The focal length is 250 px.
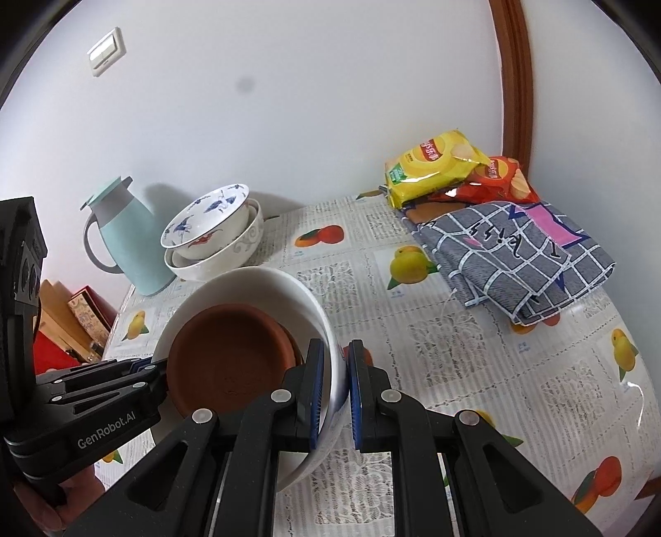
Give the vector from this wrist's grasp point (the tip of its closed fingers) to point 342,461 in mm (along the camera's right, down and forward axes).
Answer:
(5, 127, 62)

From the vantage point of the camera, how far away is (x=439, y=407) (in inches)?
8.13

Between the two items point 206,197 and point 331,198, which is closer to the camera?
point 206,197

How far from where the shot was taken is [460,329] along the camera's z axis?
251 millimetres

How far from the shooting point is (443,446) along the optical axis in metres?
0.062

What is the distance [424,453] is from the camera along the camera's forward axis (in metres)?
0.051

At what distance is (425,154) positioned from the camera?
1.210ft

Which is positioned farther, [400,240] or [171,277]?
[171,277]

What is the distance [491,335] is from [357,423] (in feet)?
0.760

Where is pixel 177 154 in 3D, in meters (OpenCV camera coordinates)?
(-0.312, -0.251, 0.385)

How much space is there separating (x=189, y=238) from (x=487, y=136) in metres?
0.682

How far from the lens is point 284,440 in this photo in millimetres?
64

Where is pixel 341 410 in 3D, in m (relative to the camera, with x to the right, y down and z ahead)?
(0.002, 0.052, 0.093)

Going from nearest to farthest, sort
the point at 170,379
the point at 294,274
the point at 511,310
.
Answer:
the point at 170,379 < the point at 511,310 < the point at 294,274

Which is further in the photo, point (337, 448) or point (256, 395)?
point (337, 448)

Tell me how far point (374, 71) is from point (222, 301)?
46.4 cm

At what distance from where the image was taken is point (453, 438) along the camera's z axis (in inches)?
2.38

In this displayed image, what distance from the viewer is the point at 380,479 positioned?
17.2cm

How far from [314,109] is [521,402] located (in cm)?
52.8

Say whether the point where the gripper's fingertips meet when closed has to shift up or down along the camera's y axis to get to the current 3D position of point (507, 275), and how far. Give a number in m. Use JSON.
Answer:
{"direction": "up", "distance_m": 0.043}

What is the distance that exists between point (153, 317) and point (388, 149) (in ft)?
1.814

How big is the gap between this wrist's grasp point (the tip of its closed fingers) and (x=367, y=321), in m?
0.164

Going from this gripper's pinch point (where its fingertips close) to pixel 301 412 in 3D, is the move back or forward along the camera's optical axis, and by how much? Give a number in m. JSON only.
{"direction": "back", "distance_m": 0.057}

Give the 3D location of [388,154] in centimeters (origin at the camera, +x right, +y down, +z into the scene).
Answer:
(10.7, -25.9, 46.3)

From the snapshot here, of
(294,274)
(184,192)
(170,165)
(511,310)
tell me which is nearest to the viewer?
(511,310)

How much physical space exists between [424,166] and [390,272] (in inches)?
7.53

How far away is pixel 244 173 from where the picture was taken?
1.463 ft
